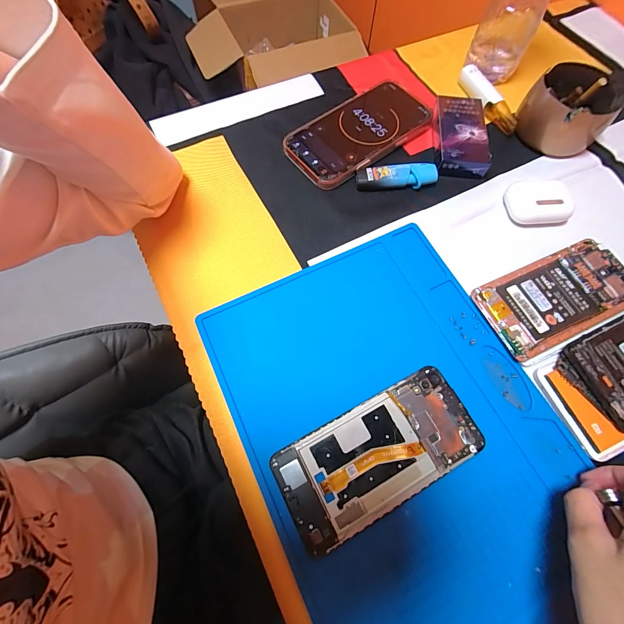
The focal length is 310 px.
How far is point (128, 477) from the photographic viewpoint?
367 millimetres

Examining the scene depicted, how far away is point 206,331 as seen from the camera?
264 millimetres

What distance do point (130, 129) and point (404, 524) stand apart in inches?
13.33

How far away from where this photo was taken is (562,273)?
280mm

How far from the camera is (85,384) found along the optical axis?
0.460 metres

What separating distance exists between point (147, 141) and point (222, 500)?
1.381 ft

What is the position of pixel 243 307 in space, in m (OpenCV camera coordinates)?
(-0.061, -0.004, 0.274)

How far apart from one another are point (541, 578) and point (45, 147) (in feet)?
1.347

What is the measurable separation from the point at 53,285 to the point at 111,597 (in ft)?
3.741

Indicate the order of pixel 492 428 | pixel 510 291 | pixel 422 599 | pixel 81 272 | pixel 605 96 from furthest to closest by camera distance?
pixel 81 272, pixel 605 96, pixel 510 291, pixel 492 428, pixel 422 599

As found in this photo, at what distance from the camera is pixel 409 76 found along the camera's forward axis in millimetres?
391

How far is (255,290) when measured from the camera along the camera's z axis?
277 mm

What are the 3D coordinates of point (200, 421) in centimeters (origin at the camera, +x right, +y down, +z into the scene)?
(-16.6, 16.3, 45.8)

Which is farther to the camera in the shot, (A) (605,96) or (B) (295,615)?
(A) (605,96)

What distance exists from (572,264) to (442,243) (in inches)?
4.43

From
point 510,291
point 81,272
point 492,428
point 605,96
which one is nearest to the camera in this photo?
point 492,428

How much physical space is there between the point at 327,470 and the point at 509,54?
523mm

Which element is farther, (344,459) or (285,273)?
(285,273)

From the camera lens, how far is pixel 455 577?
0.206m

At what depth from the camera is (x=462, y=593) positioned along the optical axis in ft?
0.664

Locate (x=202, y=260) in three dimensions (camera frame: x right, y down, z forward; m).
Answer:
(-0.104, -0.049, 0.293)

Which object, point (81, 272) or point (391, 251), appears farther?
point (81, 272)

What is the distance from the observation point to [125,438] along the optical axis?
1.325 ft
